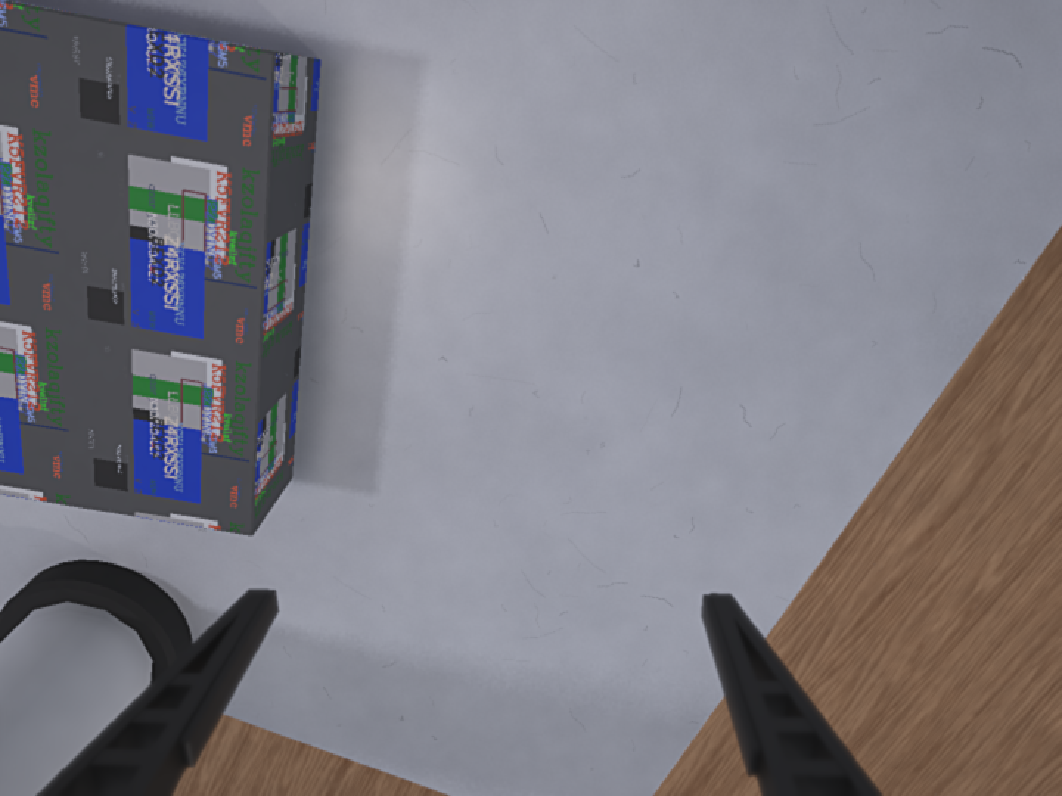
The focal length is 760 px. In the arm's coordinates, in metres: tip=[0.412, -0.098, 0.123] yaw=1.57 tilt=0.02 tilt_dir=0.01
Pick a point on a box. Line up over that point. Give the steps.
Box: pixel (151, 267)
Where the gripper would land: (528, 285)
Offset right in the image: about -0.131 m
Offset up in the image: about 0.019 m
Image right, in the arm's axes = (cos(yaw), sin(yaw)) = (cos(1.57), sin(1.57)) = (0.001, 1.000)
Image up, in the arm's axes = (-sin(yaw), cos(yaw)) = (-1.000, 0.001)
Move = offset right * image right + offset up * image up = -0.131 * (0.001, 1.000) + 0.019 * (-1.000, 0.001) = (-0.019, -0.131) m
New position = tip + move = (0.412, -0.098) + (-0.019, -0.131) = (0.393, -0.229) m
Distance to move = sqrt((-0.019)^2 + (-0.131)^2) = 0.132 m
Lined up before the move (within 0.02 m)? 0.132 >= 0.02, so no
